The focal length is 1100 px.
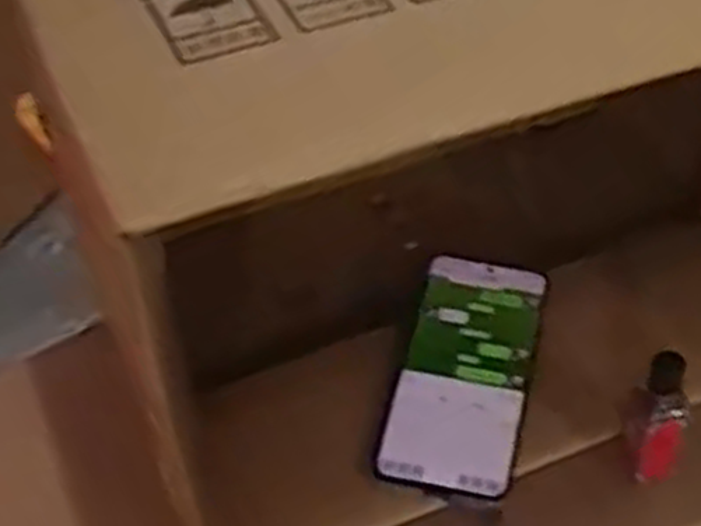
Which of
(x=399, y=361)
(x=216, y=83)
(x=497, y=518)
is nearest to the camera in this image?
(x=216, y=83)

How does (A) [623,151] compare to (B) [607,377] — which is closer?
(B) [607,377]

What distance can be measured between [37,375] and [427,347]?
0.24 metres

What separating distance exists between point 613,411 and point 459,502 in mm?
111

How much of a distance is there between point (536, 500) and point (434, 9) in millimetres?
263

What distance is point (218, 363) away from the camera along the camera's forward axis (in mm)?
721

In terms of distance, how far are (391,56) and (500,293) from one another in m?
0.19

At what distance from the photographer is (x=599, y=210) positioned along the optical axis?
0.72 metres

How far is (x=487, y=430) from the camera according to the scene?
0.59m

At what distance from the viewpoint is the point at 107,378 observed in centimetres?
66.4

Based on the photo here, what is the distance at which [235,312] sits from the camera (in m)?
0.71

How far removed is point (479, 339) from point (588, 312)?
0.07 metres

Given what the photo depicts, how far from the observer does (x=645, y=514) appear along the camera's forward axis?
583 millimetres

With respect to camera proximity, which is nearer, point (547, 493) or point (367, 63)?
point (367, 63)

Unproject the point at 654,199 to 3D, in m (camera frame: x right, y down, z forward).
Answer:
(0.201, -0.042, 0.719)

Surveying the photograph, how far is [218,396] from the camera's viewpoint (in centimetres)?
63.4

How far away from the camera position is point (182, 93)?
0.51 meters

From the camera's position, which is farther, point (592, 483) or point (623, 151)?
point (623, 151)

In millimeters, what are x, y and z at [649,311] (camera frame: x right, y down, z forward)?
(175, 28, 629)

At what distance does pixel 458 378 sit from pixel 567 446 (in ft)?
0.24

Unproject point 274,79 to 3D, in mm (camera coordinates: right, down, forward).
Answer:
(-32, -81, 505)

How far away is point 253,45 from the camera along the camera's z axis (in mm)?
479

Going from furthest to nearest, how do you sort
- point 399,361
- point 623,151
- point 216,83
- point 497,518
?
point 623,151 > point 399,361 > point 497,518 > point 216,83
